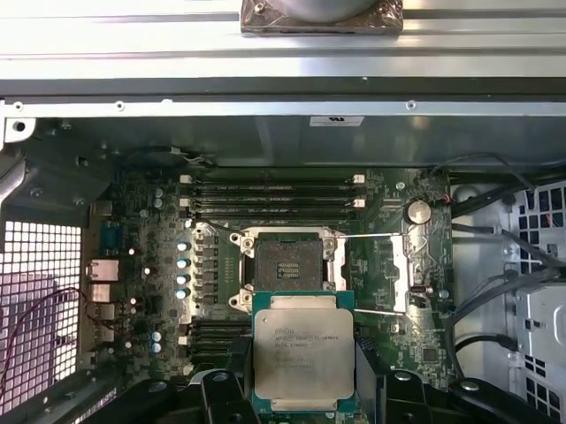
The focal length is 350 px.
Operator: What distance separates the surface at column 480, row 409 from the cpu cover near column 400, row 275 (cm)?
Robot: 16.8
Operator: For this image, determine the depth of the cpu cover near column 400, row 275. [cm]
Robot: 26.0
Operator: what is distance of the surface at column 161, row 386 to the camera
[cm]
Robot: 10.5
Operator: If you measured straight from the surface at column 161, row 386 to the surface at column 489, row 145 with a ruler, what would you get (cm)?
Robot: 25.5
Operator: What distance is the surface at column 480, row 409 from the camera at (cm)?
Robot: 9.6
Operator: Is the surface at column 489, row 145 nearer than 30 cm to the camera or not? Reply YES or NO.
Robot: YES
